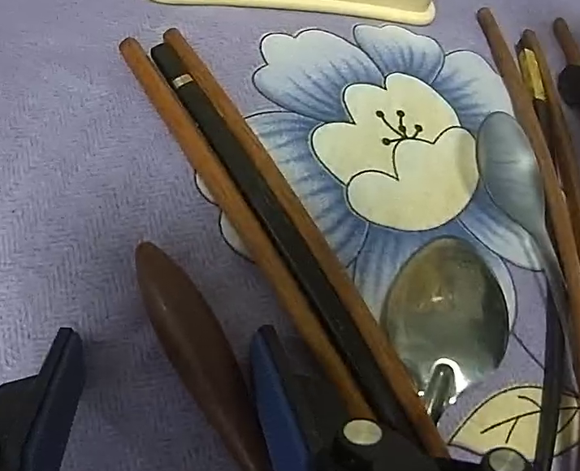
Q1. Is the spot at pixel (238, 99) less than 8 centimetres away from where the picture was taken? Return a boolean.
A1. False

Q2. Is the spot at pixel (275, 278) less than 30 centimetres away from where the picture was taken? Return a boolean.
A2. True

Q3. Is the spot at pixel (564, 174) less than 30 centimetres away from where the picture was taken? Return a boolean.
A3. True

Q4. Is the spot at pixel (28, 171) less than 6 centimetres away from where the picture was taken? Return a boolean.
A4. False

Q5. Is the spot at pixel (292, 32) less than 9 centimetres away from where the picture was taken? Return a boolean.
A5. False

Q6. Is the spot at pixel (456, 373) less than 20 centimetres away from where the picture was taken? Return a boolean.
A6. True

